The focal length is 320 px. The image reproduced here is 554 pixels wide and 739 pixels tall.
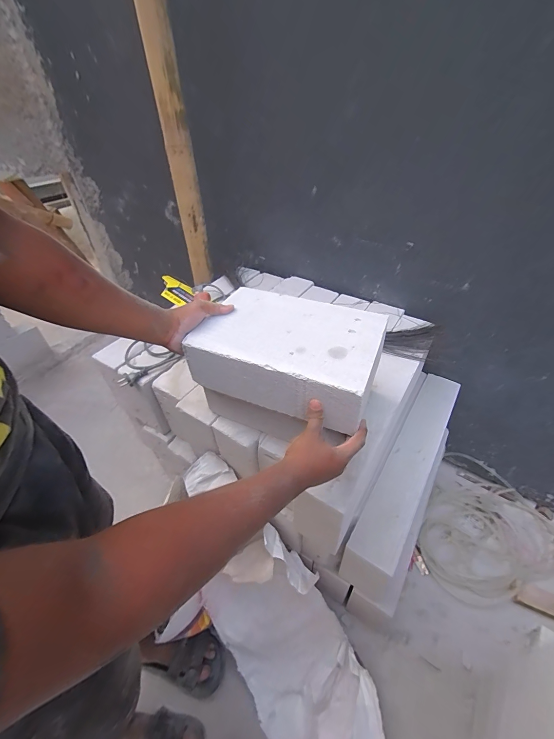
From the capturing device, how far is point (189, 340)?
520mm

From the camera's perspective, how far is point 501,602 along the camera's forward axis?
2.849 feet

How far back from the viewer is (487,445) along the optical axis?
1.025 meters

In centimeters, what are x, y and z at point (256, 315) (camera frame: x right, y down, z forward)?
(-3.6, -10.2, 57.1)

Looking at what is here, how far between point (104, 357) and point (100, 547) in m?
0.643

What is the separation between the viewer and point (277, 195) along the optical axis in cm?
97.5

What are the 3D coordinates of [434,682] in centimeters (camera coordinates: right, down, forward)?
(38.0, 74.5, 78.0)

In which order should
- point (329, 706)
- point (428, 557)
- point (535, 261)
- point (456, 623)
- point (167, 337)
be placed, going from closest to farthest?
point (167, 337)
point (535, 261)
point (329, 706)
point (456, 623)
point (428, 557)

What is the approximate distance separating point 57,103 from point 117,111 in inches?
15.14

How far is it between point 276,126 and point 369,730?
1452 millimetres

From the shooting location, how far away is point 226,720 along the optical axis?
31.41 inches

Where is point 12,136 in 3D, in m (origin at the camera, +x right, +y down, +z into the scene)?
(-1.038, -0.924, 1.253)

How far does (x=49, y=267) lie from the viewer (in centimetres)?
36.5

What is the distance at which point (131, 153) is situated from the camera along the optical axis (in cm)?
117.8

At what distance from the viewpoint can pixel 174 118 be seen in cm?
82.1

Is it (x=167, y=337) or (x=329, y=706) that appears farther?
(x=329, y=706)

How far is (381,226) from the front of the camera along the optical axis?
0.788 metres

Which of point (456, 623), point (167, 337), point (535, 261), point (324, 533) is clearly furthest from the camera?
point (456, 623)

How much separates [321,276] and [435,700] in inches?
45.22

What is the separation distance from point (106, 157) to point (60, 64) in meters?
0.287

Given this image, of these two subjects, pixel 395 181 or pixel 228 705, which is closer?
pixel 395 181

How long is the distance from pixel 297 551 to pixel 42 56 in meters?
1.855

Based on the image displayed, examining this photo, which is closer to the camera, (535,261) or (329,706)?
(535,261)
